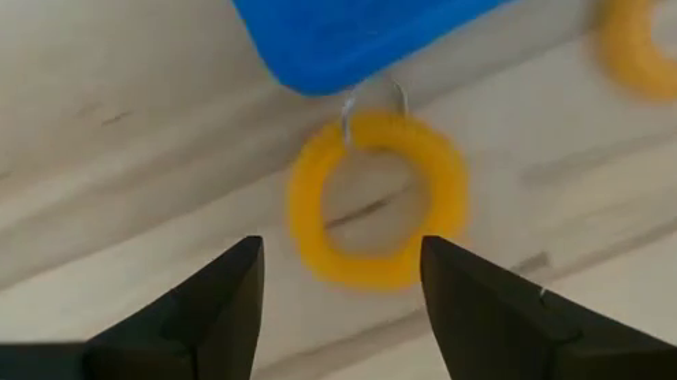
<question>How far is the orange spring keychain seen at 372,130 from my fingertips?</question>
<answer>0.040 m</answer>
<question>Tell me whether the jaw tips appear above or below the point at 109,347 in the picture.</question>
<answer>above</answer>
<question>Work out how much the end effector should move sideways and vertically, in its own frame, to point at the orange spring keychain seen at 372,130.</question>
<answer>right by 0.009 m, then up by 0.025 m</answer>
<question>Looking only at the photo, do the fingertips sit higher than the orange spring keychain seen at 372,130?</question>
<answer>no</answer>
